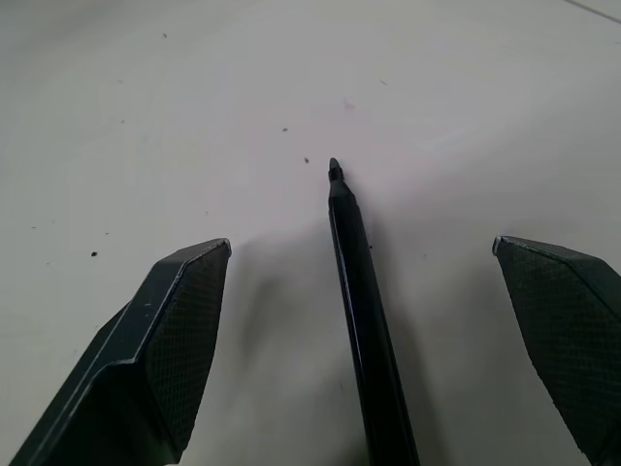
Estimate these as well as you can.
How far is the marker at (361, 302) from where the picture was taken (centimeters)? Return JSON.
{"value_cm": 9.3}
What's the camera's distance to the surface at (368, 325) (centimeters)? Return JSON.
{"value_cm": 9.1}
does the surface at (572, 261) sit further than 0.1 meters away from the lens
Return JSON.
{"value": false}
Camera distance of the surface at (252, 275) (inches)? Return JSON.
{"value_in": 4.5}
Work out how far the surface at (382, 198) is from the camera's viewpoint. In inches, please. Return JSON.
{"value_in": 4.9}
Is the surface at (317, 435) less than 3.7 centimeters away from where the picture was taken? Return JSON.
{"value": false}
